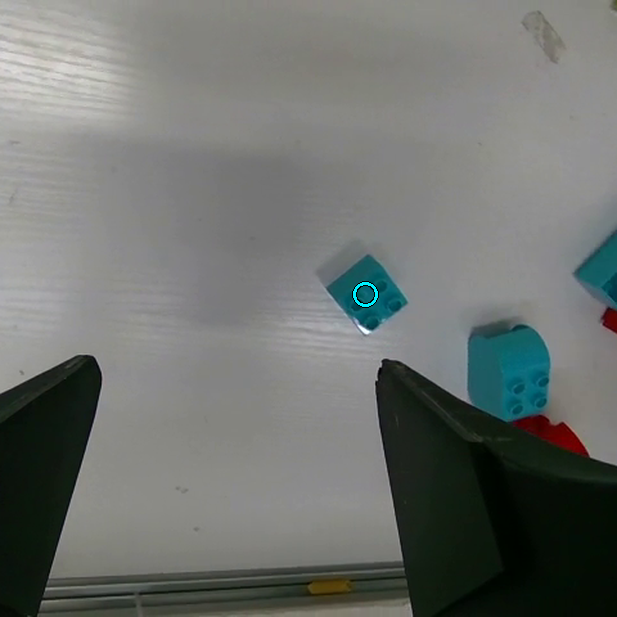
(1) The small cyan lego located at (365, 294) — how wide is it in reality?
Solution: 0.031 m
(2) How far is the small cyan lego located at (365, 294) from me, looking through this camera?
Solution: 0.276 m
